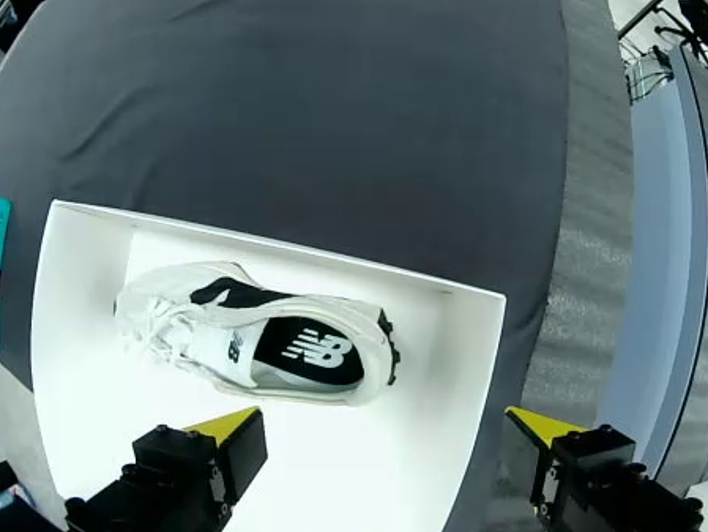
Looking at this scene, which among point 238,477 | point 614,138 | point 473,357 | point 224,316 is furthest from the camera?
point 614,138

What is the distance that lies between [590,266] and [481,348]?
0.803ft

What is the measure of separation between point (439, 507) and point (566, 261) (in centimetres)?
29.4

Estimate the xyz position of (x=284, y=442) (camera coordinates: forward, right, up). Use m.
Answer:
(0.318, -0.079, -0.188)

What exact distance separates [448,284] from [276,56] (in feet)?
1.161

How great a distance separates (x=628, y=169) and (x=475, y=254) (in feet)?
0.929

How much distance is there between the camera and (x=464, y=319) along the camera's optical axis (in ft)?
0.821

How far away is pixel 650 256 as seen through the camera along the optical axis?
0.330 metres

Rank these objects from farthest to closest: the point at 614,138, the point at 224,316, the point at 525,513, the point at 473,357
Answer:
1. the point at 614,138
2. the point at 525,513
3. the point at 224,316
4. the point at 473,357

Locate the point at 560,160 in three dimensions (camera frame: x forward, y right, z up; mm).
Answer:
(334, 246, 133)

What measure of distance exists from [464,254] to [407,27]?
0.306 meters

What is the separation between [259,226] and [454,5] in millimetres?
406

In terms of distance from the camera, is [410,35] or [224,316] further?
[410,35]

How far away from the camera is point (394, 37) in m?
0.349

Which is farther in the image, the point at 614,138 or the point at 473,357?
the point at 614,138

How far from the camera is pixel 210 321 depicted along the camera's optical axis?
0.793ft

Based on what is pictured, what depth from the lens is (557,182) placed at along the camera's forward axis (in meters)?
0.332

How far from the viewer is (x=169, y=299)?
0.266 m

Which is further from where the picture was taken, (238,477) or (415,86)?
(415,86)

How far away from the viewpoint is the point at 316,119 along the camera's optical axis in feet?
1.126

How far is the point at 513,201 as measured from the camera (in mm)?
331

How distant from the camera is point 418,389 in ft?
1.044

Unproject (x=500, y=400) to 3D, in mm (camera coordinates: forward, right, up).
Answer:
(320, 160, -147)
